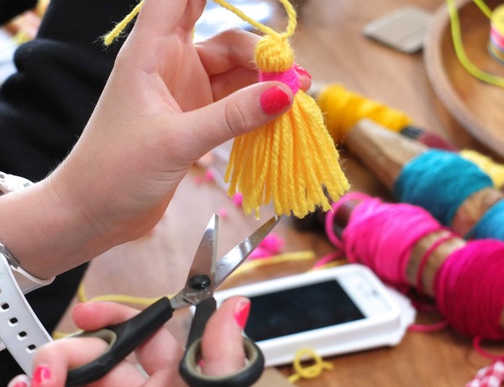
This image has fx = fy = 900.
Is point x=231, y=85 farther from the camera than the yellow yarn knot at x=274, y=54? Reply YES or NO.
YES.

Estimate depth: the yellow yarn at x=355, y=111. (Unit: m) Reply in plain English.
From the look of it, the yellow yarn at x=355, y=111 is 0.639m from the camera.

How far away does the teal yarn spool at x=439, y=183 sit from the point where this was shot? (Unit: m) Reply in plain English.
The teal yarn spool at x=439, y=183 is at a depth of 0.567m.

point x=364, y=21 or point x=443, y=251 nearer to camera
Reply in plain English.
Of point x=364, y=21 and point x=443, y=251, the shallower in depth is point x=443, y=251.

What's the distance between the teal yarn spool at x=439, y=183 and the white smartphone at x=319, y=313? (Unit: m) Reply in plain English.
Straight-line distance, the teal yarn spool at x=439, y=183 to the white smartphone at x=319, y=313: 0.116m.

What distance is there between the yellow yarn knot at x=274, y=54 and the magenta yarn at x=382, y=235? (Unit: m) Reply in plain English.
The direct distance between the yellow yarn knot at x=274, y=54 and the magenta yarn at x=382, y=235 works out to 0.185m.

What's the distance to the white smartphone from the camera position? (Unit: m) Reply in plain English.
The depth at the white smartphone is 0.530m.

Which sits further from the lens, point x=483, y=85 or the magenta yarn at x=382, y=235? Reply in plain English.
Of the pair the magenta yarn at x=382, y=235 and point x=483, y=85, the one farther out is point x=483, y=85.

